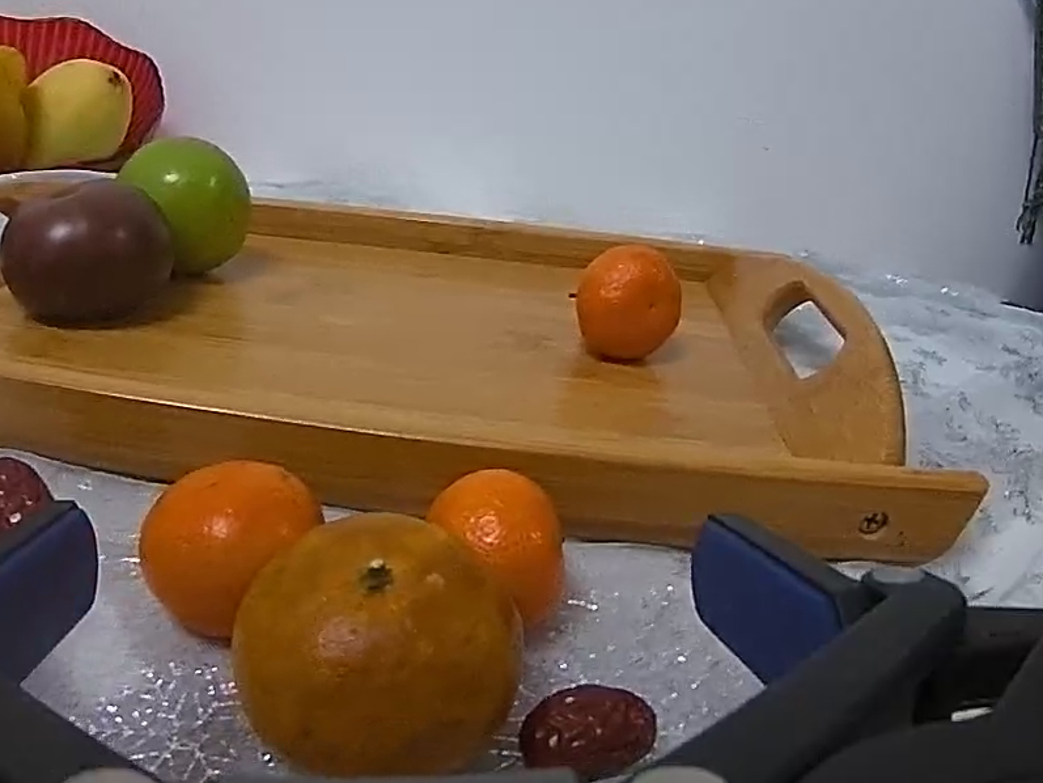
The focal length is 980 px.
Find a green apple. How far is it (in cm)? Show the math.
Pixel: (195, 185)
Edge pixels: (156, 140), (232, 256)
Size in the image = √((232 − 156)² + (256 − 140)²) = 139 px
Real size ≈ 5.9 cm
Depth = focal length × real size / size in the image = 980 × 5.9 / 139 = 41.6 cm
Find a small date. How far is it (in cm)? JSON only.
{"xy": [588, 728], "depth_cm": 15.9}
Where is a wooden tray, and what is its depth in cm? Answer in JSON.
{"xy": [384, 356], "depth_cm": 33.9}
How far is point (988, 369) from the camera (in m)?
0.392
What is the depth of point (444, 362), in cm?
33.9
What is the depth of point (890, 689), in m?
0.070
